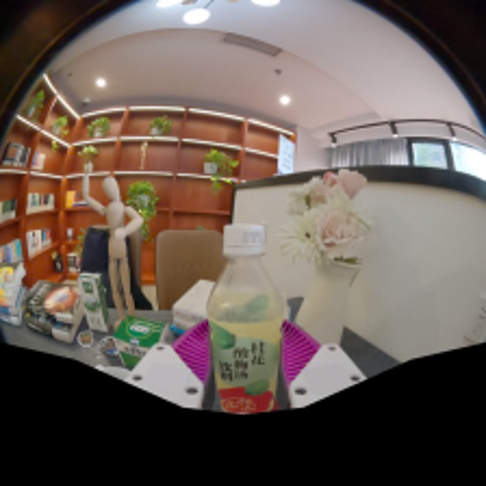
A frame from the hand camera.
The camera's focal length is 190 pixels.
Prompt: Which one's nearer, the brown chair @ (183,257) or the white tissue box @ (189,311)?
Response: the white tissue box

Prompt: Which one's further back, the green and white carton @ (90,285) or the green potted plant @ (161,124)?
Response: the green potted plant

